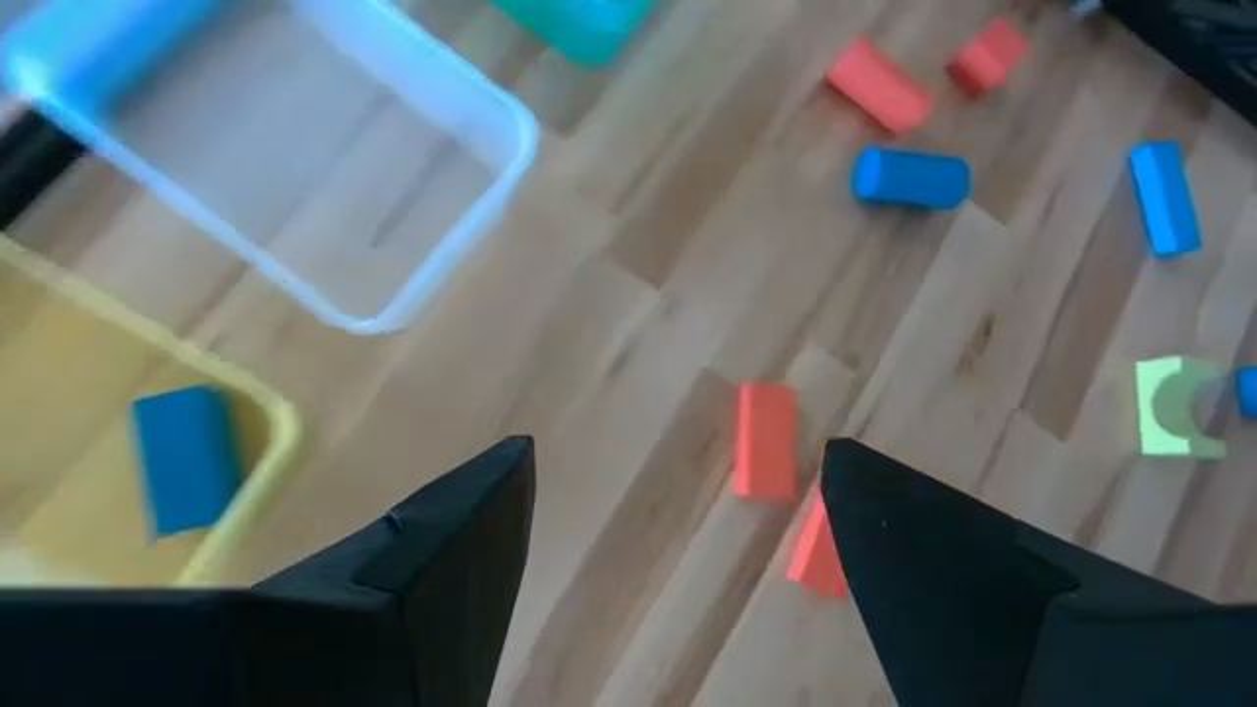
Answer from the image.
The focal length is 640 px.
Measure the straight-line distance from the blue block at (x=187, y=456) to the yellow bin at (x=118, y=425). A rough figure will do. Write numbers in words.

Two inches

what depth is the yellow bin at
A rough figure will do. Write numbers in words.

Twelve inches

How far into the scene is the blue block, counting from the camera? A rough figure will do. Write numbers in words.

Eleven inches

